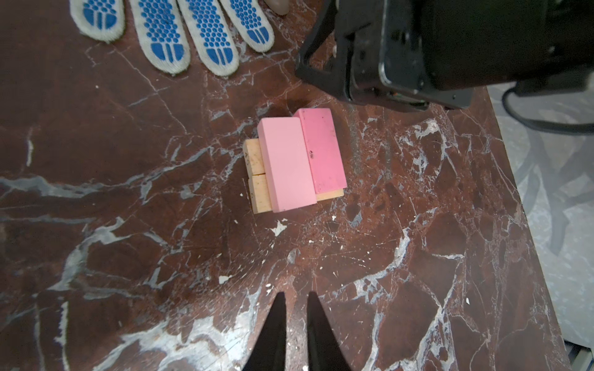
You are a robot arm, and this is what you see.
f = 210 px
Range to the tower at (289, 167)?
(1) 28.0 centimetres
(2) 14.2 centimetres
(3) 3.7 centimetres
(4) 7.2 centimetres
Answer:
(2)
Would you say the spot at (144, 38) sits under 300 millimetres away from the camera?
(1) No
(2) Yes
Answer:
(2)
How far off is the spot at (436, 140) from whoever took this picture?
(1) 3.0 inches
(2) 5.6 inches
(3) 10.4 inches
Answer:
(3)
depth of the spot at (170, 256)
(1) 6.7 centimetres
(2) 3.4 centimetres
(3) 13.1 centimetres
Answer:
(3)
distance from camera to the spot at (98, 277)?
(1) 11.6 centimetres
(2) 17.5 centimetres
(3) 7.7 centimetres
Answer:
(1)
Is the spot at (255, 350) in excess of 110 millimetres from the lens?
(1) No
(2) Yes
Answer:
(1)
